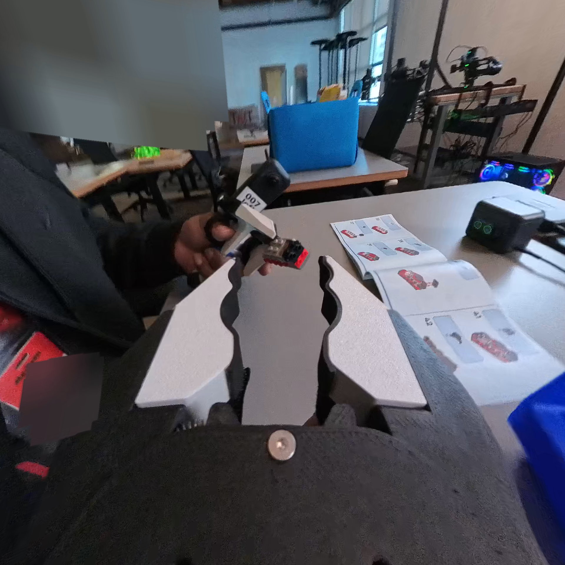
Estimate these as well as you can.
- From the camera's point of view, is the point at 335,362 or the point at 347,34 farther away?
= point at 347,34
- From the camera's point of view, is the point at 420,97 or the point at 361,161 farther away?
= point at 420,97
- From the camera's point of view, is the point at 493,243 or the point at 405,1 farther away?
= point at 405,1
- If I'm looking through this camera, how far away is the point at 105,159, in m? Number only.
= 2.56
